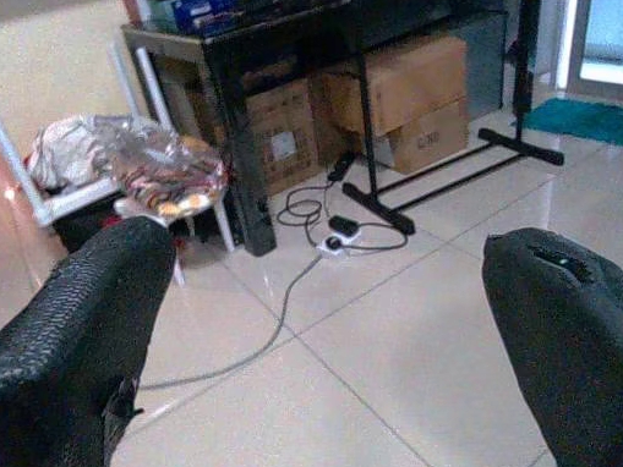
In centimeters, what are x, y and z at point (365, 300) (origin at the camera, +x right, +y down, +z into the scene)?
(13.8, 17.0, 130.8)

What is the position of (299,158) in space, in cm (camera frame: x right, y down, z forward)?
(-4.4, -27.5, 180.7)

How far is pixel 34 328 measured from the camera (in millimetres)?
62

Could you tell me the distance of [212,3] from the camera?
1481mm

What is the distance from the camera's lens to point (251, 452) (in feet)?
3.320

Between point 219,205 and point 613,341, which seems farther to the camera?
point 219,205

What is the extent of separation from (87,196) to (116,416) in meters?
1.576

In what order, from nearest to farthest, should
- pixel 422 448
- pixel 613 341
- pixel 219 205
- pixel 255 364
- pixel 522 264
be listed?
1. pixel 613 341
2. pixel 522 264
3. pixel 422 448
4. pixel 255 364
5. pixel 219 205

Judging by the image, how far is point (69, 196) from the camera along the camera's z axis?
4.893 ft

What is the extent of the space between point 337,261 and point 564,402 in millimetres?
1377

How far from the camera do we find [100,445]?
0.072 meters

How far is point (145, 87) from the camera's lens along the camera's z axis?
174.8cm

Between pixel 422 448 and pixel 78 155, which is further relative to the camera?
pixel 78 155

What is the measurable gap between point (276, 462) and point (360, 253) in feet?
2.130

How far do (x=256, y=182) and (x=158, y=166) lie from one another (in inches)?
11.61

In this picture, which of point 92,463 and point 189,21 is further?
point 189,21

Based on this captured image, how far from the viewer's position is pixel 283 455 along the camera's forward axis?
99.9 cm

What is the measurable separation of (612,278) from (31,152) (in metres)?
1.715

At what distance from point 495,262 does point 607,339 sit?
0.117ft

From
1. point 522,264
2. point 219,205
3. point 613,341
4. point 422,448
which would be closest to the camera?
point 613,341

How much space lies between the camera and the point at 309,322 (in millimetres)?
1275

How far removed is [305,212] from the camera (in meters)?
1.687

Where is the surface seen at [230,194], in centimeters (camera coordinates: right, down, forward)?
(-23.9, -11.6, 147.4)
